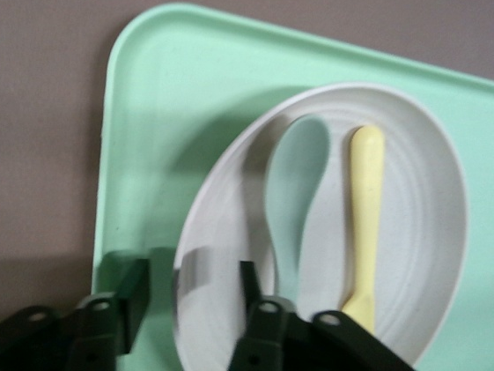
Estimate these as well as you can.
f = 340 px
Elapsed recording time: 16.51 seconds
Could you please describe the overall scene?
A pale plate holding a blue-green spoon and a yellow utensil rests on a mint green tray. The tray lies on a brownish surface, and the dark jaws of a gripper extend into the lower part of the view. The image is slightly blurred.

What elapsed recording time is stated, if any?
The stated elapsed recording time is 16.51 seconds.

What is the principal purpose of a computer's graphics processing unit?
A graphics processing unit performs many calculations in parallel, chiefly to render images and video.

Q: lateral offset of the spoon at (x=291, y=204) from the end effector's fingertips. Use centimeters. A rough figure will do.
5 right

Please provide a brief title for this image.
Pastel Tableware Beneath a Robotic Gripper

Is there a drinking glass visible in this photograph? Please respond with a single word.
No

